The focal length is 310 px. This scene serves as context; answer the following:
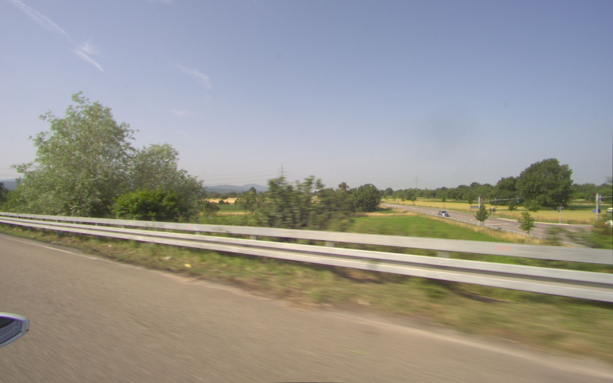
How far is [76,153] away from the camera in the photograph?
1842cm

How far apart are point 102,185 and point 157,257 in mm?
12697

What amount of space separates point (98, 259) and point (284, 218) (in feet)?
17.2

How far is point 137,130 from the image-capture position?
1848 centimetres

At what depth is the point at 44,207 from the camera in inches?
717

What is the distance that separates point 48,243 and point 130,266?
23.1 ft

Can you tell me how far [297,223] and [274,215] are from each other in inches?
30.4

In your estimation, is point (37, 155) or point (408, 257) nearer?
point (408, 257)

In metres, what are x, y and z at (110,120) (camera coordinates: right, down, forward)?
(-12.29, -4.65, 19.65)

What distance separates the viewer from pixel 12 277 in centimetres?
651

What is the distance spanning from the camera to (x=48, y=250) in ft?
33.3

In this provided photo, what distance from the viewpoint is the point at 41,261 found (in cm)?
833

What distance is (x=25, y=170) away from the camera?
53.5ft

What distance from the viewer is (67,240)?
1284 centimetres

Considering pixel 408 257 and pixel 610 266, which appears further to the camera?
pixel 408 257

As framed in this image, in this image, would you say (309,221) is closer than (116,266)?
No

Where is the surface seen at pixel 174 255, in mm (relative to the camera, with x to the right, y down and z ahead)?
(-3474, 1468, 8242)

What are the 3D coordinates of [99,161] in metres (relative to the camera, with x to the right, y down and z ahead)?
(-11.41, -1.93, 17.27)

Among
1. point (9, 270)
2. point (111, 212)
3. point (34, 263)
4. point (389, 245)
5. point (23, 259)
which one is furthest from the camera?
point (111, 212)

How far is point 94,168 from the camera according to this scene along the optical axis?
17.4 metres

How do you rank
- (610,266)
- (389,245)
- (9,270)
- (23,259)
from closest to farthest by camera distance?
(610,266) → (389,245) → (9,270) → (23,259)

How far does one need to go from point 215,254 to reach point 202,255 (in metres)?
0.61

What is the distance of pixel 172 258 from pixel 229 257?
179 centimetres
